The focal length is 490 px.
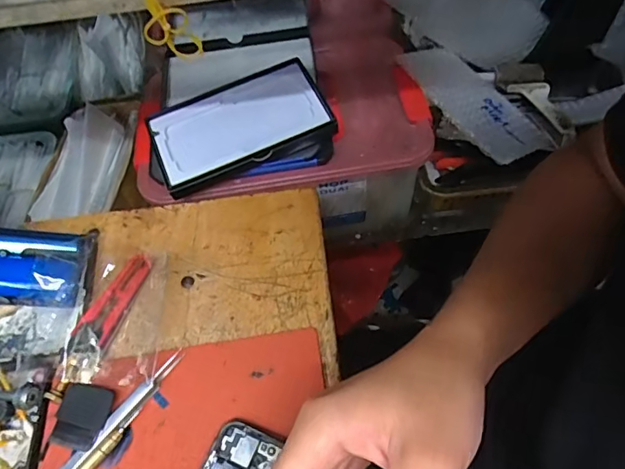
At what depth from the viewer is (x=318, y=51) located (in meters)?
0.585

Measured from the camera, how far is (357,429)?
0.728 ft

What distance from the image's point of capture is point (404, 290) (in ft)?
3.259

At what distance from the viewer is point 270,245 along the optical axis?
1.381ft

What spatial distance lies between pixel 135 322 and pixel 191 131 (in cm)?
20.3

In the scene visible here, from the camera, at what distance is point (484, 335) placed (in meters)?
0.257

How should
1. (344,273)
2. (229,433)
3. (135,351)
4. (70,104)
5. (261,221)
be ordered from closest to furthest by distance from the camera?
1. (229,433)
2. (135,351)
3. (261,221)
4. (70,104)
5. (344,273)

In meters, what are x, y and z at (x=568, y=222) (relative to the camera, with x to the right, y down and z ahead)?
(0.183, -0.009, 0.346)

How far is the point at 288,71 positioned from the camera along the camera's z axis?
50.4 centimetres

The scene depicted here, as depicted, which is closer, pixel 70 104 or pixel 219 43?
pixel 219 43

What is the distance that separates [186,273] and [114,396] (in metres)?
0.110

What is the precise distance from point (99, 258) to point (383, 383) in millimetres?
297

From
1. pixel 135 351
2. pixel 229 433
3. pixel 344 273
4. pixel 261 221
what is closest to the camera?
pixel 229 433

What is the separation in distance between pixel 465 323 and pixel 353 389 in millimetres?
73

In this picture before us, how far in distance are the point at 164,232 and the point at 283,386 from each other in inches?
7.08

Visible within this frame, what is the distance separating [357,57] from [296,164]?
19.2 cm

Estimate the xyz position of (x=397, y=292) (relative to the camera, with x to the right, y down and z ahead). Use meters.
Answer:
(0.176, 0.119, 1.001)

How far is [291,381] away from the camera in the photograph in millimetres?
354

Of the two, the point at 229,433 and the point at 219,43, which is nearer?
the point at 229,433

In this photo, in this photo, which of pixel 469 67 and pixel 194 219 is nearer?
pixel 194 219

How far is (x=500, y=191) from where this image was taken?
56.7 centimetres

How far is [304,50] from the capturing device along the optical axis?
0.583m

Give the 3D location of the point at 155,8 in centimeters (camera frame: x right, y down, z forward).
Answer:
(-9.2, -13.3, 28.4)
